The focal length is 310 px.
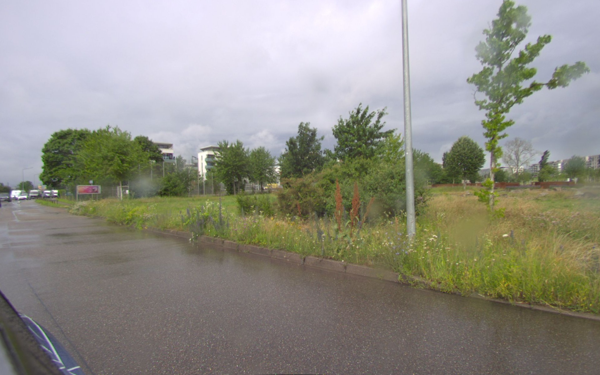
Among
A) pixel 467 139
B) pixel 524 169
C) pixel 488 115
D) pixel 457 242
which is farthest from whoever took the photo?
pixel 524 169

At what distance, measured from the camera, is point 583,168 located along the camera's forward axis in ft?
241

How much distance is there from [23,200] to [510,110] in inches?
3924

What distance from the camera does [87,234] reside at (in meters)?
11.1

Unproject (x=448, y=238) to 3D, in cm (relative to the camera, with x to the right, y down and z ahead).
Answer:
(336, 111, 685)

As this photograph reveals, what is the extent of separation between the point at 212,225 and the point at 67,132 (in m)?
68.7

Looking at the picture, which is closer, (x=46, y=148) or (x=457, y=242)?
(x=457, y=242)

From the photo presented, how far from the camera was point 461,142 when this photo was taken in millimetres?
43439

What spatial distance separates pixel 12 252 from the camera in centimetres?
779

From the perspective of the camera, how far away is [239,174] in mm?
48746

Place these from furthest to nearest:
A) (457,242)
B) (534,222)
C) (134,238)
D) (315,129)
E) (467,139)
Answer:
1. (467,139)
2. (315,129)
3. (134,238)
4. (534,222)
5. (457,242)

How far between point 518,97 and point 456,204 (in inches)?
129

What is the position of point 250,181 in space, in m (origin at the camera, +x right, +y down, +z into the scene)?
(-8.44, -0.93, 58.98)

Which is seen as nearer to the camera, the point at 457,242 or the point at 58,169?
the point at 457,242

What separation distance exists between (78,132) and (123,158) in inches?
1677

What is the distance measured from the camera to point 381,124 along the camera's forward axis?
15.4m

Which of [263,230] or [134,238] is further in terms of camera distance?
[134,238]

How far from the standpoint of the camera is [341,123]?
1664 cm

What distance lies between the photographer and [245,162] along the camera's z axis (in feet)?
165

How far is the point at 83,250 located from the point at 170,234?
9.98 feet

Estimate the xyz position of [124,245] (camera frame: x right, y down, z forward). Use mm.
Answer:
(-8069, 2697, 14723)

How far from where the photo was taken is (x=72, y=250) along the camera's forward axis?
8.08 m

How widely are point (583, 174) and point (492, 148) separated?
92.1 meters
